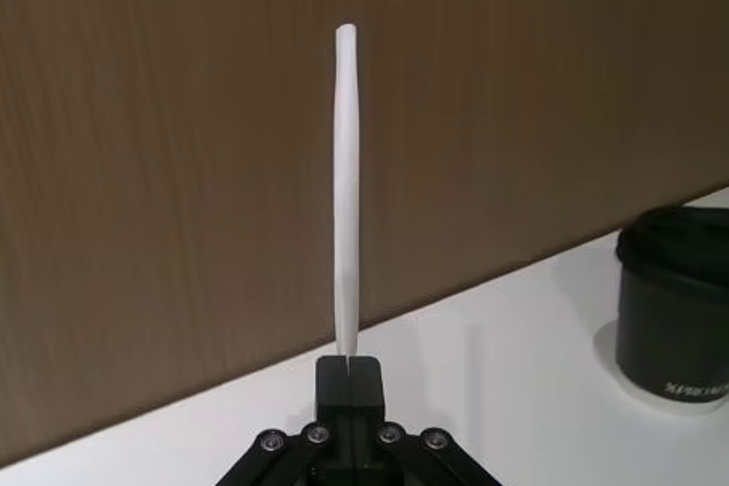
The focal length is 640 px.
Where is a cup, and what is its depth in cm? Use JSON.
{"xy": [705, 271], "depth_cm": 32.7}
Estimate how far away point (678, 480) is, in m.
0.335
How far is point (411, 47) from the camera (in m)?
0.401
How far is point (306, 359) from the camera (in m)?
0.442
